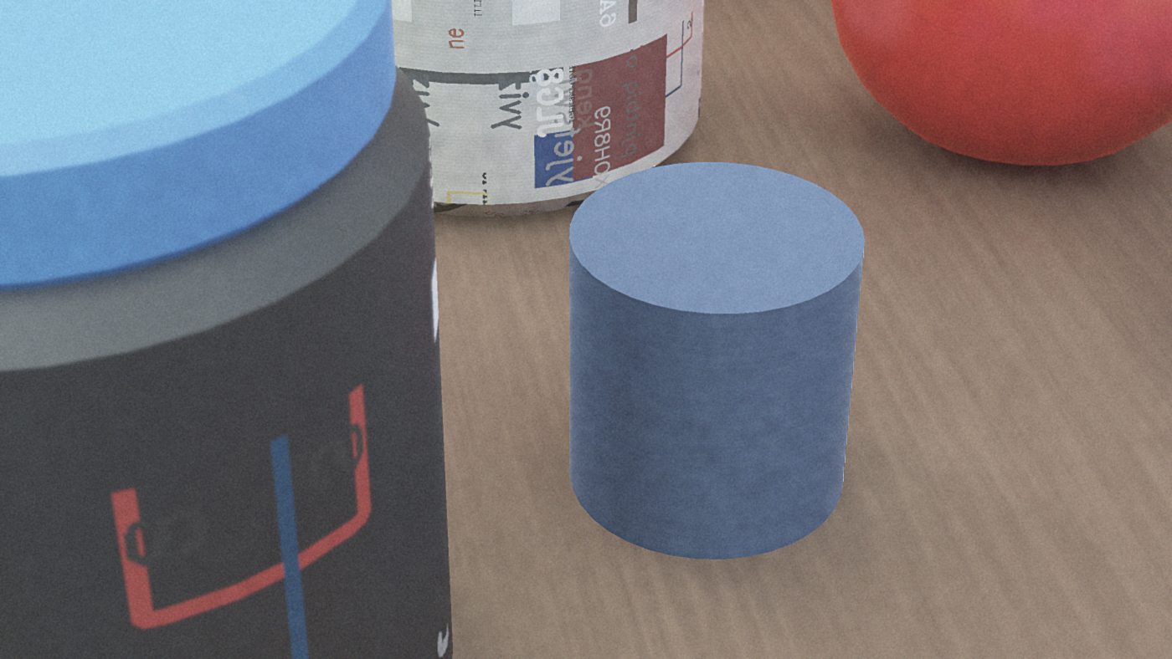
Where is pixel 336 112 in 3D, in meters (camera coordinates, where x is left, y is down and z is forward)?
(0.024, -0.021, 0.200)

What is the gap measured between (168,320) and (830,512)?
0.133 m

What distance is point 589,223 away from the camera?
0.939 feet

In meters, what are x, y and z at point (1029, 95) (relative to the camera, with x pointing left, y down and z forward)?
(-0.075, -0.040, 0.351)

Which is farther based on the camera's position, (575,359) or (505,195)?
(505,195)

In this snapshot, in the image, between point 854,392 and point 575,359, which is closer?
point 575,359

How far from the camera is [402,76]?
234 mm

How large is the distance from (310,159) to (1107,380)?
0.559 ft

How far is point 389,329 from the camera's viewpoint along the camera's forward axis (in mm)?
214

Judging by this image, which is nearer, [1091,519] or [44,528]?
[44,528]

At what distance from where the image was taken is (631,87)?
0.358m

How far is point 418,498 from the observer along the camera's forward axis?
9.14 inches

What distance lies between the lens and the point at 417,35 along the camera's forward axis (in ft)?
1.129

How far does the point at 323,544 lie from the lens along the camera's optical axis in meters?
0.216

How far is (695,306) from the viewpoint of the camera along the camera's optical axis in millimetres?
269

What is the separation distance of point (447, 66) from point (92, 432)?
0.164m

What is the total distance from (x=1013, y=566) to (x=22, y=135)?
0.528ft
